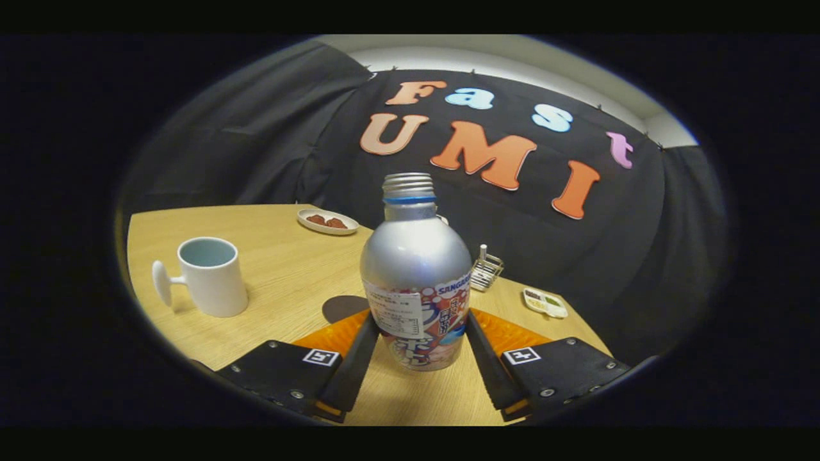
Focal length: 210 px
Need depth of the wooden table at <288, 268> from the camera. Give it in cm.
about 32.7 centimetres
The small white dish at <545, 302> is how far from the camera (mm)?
about 554 millimetres
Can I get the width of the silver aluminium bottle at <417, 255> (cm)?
about 6.1 centimetres
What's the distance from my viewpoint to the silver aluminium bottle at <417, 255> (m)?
about 0.101 metres
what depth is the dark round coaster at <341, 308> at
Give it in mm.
about 283 millimetres
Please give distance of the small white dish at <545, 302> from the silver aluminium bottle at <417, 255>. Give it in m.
about 0.653 metres
